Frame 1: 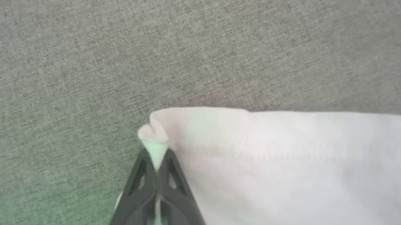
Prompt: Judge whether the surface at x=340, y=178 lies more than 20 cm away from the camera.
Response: no

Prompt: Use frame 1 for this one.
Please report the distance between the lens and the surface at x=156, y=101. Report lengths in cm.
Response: approx. 12 cm

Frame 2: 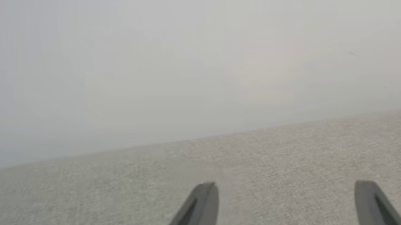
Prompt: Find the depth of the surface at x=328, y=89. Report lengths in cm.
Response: approx. 54 cm

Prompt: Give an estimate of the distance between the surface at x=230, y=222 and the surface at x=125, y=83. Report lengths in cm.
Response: approx. 28 cm

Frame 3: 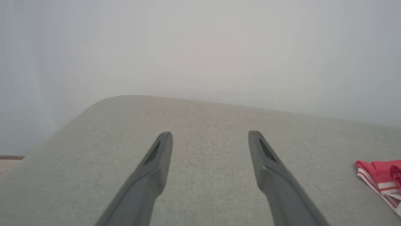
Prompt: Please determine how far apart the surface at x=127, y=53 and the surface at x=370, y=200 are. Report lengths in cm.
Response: approx. 67 cm

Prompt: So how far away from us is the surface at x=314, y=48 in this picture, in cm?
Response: approx. 55 cm

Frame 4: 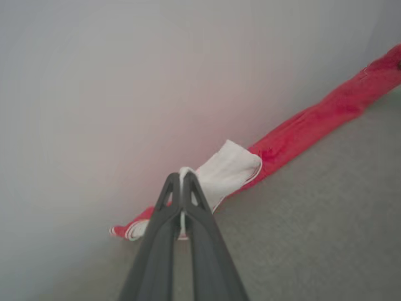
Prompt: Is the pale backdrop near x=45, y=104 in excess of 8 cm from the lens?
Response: yes

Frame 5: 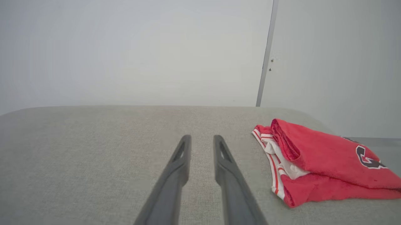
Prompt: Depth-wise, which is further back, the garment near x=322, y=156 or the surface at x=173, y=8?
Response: the surface at x=173, y=8

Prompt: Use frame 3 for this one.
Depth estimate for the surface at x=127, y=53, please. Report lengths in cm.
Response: approx. 62 cm

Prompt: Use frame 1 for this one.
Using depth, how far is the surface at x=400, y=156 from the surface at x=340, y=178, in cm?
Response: approx. 3 cm

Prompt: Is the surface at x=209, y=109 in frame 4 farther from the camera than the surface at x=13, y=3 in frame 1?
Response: yes

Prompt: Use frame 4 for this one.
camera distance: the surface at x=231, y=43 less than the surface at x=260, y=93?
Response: yes

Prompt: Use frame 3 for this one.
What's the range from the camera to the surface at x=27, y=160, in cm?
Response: approx. 30 cm

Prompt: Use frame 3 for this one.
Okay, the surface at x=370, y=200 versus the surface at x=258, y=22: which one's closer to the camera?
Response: the surface at x=370, y=200

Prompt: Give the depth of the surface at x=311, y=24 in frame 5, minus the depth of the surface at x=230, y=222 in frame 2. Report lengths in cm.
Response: 34 cm

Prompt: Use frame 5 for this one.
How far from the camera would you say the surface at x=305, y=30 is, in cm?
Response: approx. 58 cm

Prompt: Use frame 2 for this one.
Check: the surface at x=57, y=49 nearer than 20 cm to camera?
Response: no

